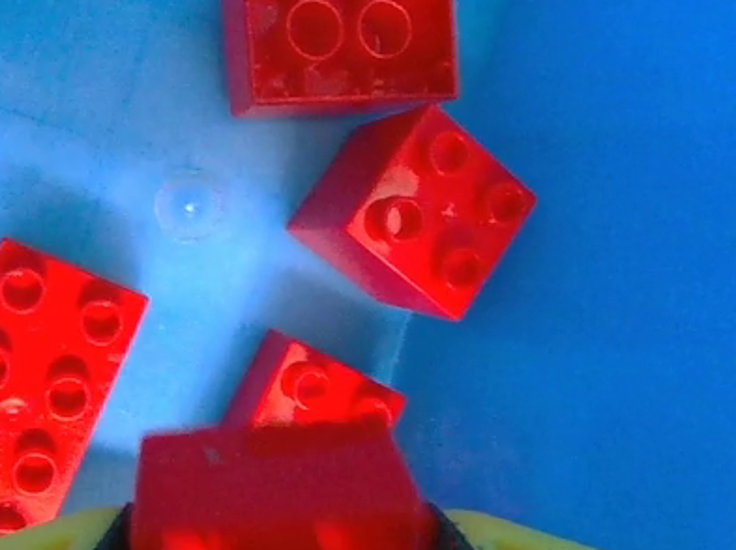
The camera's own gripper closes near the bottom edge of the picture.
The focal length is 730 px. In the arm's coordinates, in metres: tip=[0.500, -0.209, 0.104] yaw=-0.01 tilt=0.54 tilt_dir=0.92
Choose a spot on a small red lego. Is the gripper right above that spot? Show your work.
Small red lego: pixel (414, 212)
Where the gripper would land: (281, 545)
Gap right in the picture ~ 0.043 m
Gap up in the picture ~ 0.044 m
Picture right, in the arm's axes = (cos(yaw), sin(yaw)) = (cos(-0.01), sin(-0.01)) = (1.000, -0.010)
Picture up, in the arm's axes = (-sin(yaw), cos(yaw)) = (0.010, 1.000)
Move = gap right * picture right + gap up * picture up = 0.043 * (1.000, -0.010) + 0.044 * (0.010, 1.000) = (0.043, 0.044) m
Target = tip + move = (0.500, -0.209) + (0.043, 0.044) = (0.543, -0.165) m
Distance to move = sqrt(0.043**2 + 0.044**2) = 0.062 m
Lined up (within 0.02 m)? 0.062 >= 0.02, so no
